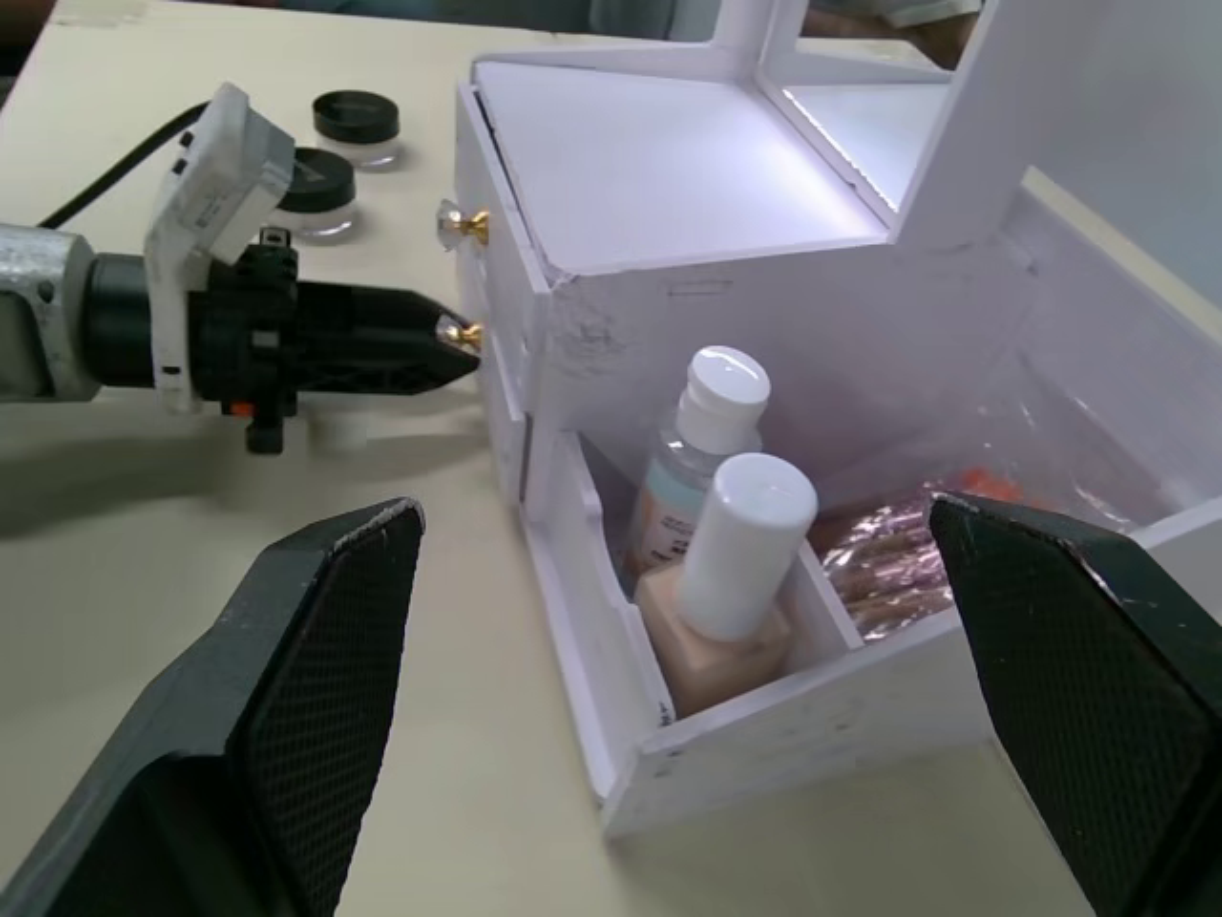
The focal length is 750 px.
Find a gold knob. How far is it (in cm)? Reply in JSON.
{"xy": [455, 224], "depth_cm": 28.0}
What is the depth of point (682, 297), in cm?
22.4
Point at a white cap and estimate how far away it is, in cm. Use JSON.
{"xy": [760, 505], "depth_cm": 16.7}
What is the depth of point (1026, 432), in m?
0.283
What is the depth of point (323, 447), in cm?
29.9
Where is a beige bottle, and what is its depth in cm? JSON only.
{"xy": [715, 621], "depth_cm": 18.3}
